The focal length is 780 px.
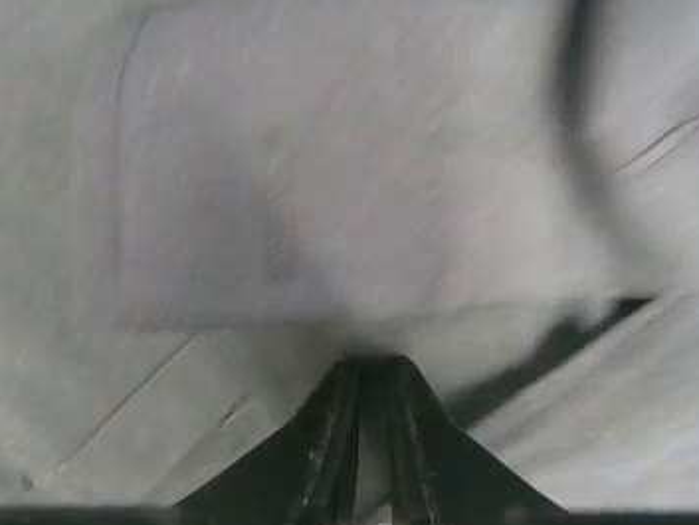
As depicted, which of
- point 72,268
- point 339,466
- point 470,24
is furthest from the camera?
point 72,268

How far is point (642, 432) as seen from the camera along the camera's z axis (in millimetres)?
170

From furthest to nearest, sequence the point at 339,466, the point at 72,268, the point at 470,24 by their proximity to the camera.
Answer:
the point at 72,268 > the point at 470,24 > the point at 339,466

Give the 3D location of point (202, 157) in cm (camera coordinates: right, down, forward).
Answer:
(-2.6, -1.9, 14.3)

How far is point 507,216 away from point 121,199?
0.238ft

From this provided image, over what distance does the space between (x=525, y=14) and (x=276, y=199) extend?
5.5cm

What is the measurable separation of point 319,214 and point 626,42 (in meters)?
0.062

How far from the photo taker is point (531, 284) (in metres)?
0.152

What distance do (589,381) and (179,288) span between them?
0.291 ft

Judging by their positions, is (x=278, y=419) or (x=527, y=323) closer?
(x=278, y=419)

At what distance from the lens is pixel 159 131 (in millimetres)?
141

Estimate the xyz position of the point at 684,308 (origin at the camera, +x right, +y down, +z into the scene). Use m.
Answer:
(0.070, 0.010, 0.160)

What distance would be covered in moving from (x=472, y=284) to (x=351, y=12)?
0.181ft

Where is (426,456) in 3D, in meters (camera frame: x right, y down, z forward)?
(0.010, 0.024, 0.096)

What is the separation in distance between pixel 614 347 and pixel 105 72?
115mm

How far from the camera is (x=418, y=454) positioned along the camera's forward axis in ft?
0.317

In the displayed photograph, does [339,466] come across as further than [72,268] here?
No

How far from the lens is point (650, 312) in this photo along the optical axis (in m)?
0.160

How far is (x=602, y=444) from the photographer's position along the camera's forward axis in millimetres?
171

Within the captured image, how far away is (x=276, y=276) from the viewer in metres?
0.151

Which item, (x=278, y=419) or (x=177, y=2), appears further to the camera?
(x=177, y=2)

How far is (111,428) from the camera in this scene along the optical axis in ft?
0.562

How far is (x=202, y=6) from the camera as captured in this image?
0.135 meters
